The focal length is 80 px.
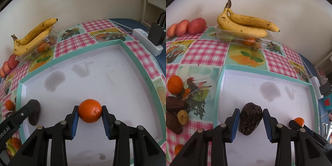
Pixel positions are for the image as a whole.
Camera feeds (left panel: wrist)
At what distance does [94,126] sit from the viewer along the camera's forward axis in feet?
0.386

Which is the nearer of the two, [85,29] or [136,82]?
[136,82]

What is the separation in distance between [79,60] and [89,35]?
13.7cm

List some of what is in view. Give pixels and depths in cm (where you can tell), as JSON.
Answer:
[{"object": "black adapter", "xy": [153, 37]}, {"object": "orange mandarin", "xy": [90, 110], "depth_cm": 10.0}]

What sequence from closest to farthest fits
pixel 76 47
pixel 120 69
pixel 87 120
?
pixel 87 120
pixel 120 69
pixel 76 47

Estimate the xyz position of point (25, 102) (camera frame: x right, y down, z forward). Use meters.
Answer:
(-0.166, 0.052, 0.176)

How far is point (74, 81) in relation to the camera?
0.161m

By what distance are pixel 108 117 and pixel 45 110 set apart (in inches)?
5.25

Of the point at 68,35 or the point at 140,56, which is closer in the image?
the point at 140,56

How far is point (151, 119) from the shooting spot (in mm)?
92

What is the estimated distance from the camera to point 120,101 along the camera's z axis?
124 millimetres

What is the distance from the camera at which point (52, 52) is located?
0.774ft

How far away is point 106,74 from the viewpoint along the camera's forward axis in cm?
15.1

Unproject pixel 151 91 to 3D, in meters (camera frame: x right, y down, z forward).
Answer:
(0.121, 0.013, 0.099)

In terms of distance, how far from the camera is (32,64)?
0.242 meters

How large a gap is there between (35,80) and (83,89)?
0.143 m

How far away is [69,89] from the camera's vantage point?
158 mm

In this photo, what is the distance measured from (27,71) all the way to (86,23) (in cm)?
32.3
